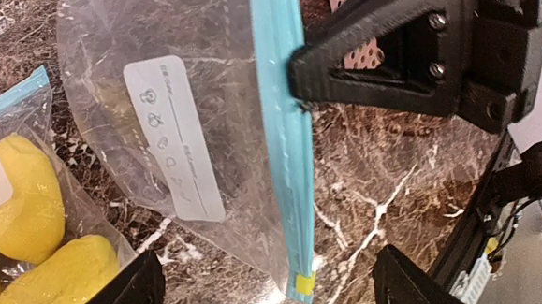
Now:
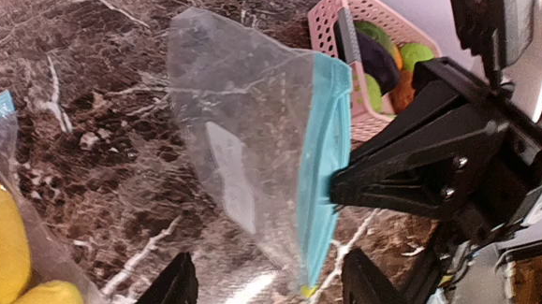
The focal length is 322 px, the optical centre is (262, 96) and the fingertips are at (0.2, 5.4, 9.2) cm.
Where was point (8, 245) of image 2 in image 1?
[45, 198]
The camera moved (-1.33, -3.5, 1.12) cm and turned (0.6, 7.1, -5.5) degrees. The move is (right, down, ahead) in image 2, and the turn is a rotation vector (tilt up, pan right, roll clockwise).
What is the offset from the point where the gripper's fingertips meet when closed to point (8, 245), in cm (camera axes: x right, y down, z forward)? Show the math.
Match in image 1: (45, 198)
Lens distortion: too large to triangulate
Depth ≈ 13.0 cm
Right of the camera ≈ -14.5 cm
Down from the camera ≈ 8.5 cm
From the fingertips = (right, down, depth) - fingertips = (-14.5, 8.5, 13.0) - (0.2, 5.4, 9.2) = (-14.7, 3.1, 3.8) cm
Is that point where the fingertips would close? no
